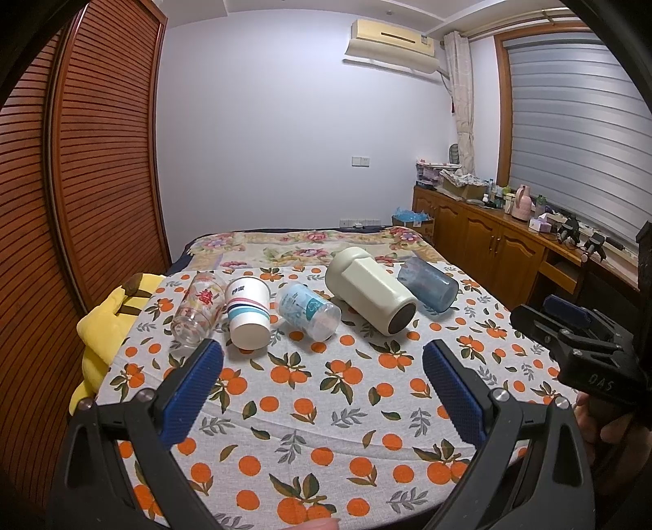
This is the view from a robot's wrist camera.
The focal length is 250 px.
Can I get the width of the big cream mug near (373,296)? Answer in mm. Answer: approx. 72 mm
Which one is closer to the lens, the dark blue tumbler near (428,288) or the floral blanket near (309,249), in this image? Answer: the dark blue tumbler
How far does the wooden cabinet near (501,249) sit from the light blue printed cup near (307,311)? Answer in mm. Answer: approx. 1533 mm
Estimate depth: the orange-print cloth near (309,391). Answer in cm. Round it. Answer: approx. 25 cm
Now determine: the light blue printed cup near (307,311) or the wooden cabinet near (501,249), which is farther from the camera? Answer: the wooden cabinet
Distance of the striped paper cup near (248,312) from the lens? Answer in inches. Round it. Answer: approx. 11 in
